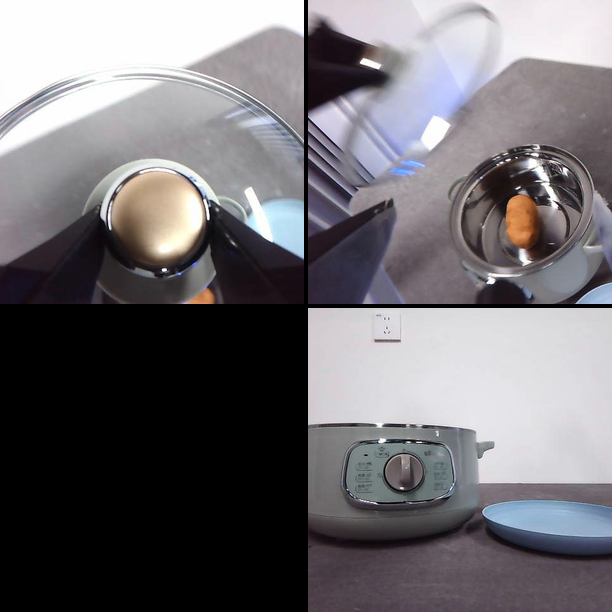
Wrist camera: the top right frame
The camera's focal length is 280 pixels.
Input: If the gripper moves 80 centimeters in the direction it points, is it still short of the steamer at pixel (472, 190), or not? (Y/N)
Output: N.
Input: If the gripper moves 50 centimeters in the direction it points, is it still short of the orange-brown potato at pixel (523, 220), or not? (Y/N)
Output: N.
Input: If I want the fingers aimed exactly at the orange-brown potato at pixel (523, 220), how do I shift them without going forward, in cm? Tell me briefly.
Output: 4.3 centimeters to the right and 19.6 centimeters down.
